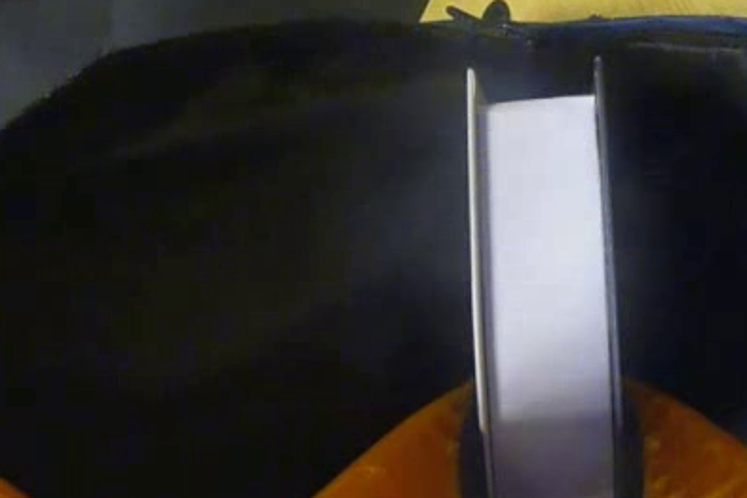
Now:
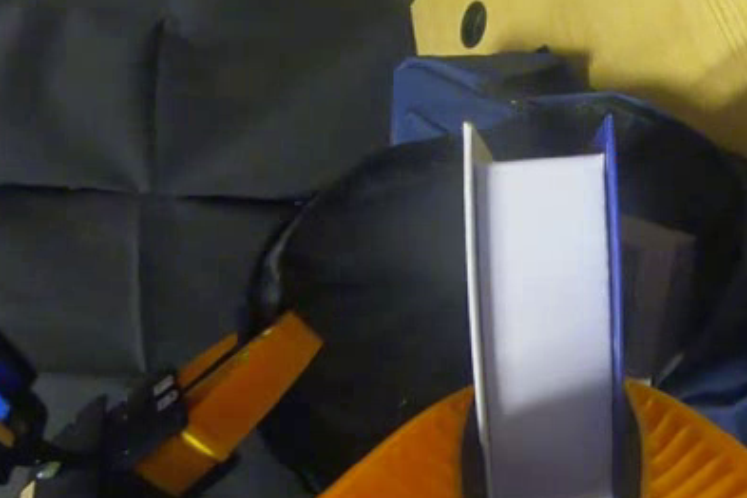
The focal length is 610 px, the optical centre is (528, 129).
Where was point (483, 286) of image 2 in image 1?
moved
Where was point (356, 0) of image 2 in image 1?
[343, 23]
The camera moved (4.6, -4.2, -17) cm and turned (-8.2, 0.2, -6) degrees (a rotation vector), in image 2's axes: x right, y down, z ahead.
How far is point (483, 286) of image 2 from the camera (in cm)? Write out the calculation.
Match in image 1: it moved, so can't triangulate
Estimated depth ~ 12.0 cm
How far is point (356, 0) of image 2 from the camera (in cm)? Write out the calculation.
Match in image 1: (343, 23)
Lens distortion: too large to triangulate
Estimated depth ~ 75.8 cm
